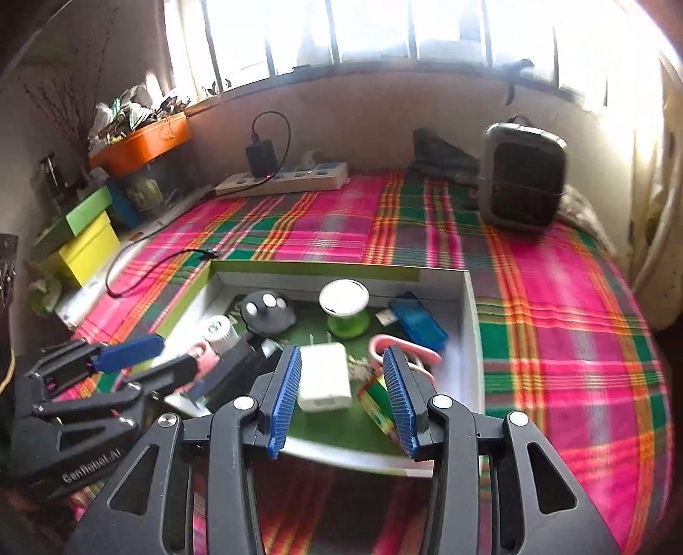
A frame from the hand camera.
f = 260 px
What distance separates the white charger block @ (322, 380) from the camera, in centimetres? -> 15.5
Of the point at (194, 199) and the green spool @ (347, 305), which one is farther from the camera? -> point at (194, 199)
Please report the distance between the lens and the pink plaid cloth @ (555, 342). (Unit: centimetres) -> 16.4
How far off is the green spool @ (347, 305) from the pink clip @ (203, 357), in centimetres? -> 11.9
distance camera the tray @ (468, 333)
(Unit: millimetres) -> 164
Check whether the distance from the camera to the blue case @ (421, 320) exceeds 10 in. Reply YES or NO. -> NO
